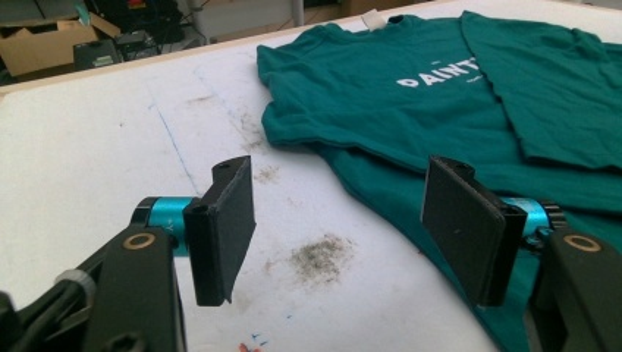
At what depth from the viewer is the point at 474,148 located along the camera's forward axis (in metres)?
0.216

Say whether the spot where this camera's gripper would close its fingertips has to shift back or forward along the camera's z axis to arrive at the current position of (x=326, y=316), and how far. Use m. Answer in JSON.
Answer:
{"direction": "forward", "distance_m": 0.026}

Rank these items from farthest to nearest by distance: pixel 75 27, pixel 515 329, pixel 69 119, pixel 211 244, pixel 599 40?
pixel 75 27
pixel 599 40
pixel 69 119
pixel 515 329
pixel 211 244

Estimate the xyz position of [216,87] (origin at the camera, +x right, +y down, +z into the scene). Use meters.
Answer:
(-0.095, -0.089, 0.318)

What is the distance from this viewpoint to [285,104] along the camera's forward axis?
254 millimetres

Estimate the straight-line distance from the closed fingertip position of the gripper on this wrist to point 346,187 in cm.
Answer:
8.4

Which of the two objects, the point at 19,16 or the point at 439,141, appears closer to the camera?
the point at 439,141

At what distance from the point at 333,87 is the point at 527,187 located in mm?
180

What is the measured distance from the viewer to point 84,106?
29.8 centimetres

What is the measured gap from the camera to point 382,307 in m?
0.141

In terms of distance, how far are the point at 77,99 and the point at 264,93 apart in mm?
185

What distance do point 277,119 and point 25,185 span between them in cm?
17.7

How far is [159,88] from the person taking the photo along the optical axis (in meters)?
0.321

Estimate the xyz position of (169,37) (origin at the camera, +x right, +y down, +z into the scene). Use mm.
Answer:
(-1038, -1017, 2320)

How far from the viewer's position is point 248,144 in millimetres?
241

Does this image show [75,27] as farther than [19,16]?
No

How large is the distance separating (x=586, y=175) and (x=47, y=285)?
30.3 cm

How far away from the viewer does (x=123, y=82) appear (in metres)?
0.336

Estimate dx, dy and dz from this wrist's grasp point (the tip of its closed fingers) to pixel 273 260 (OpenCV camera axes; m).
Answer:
(-0.029, 0.035, 0.048)

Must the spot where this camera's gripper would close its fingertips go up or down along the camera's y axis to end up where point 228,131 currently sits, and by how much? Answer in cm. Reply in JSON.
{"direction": "up", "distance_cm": 4.3}

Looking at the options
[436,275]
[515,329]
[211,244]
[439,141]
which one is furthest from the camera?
[439,141]

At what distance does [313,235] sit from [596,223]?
5.90 inches

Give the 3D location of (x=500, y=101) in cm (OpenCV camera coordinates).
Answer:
(15.7, -6.1, 26.1)

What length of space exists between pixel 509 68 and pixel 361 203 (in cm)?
25.4

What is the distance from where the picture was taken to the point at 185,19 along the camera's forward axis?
94.32 inches

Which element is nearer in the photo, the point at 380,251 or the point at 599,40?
the point at 380,251

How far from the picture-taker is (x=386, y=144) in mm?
222
